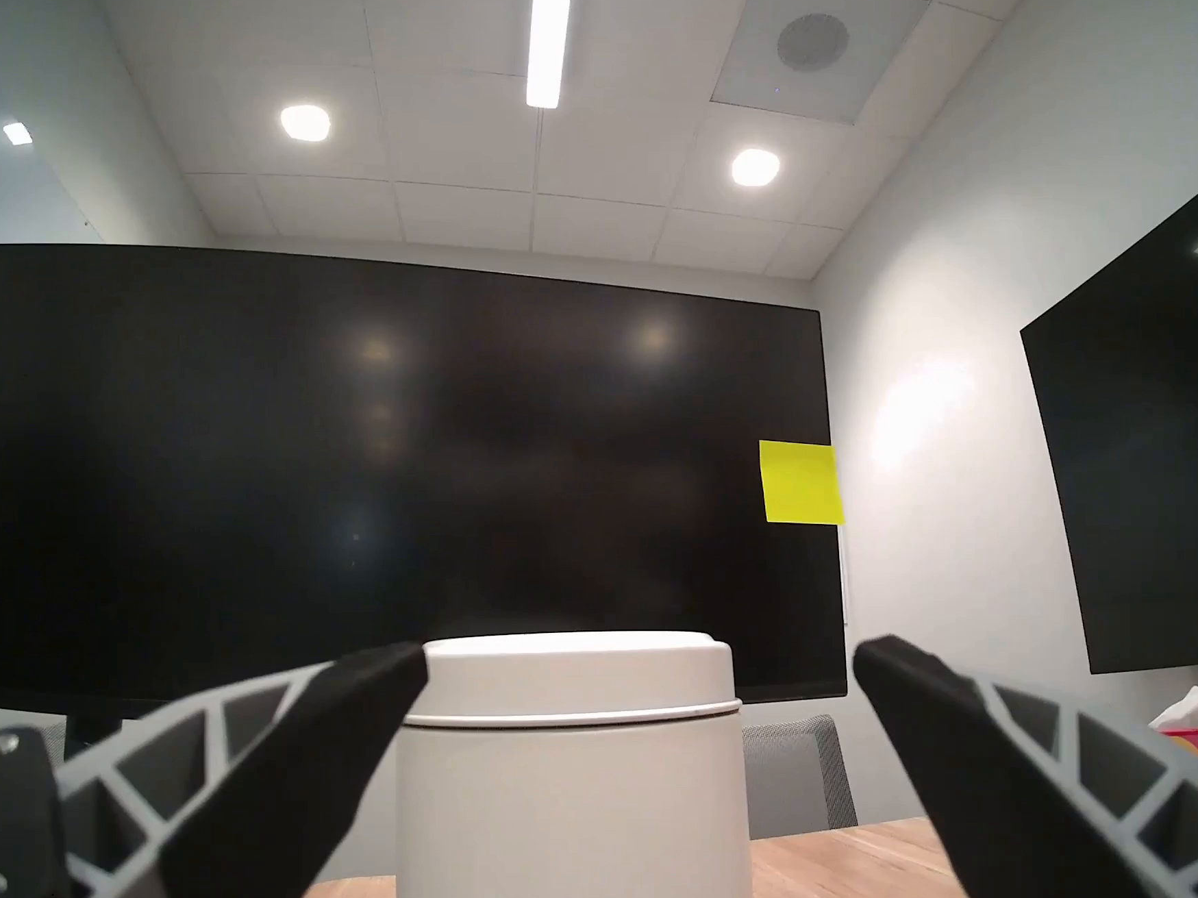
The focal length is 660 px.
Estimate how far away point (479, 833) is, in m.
0.246
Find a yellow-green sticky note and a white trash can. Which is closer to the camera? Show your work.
Yellow-green sticky note: pixel (803, 485), depth: about 58.9 cm
White trash can: pixel (572, 895), depth: about 24.0 cm
Depths: 24.0 < 58.9
Closer: white trash can
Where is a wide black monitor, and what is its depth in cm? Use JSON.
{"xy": [342, 485], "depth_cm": 48.4}
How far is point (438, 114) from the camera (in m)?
2.444
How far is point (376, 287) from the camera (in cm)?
52.1
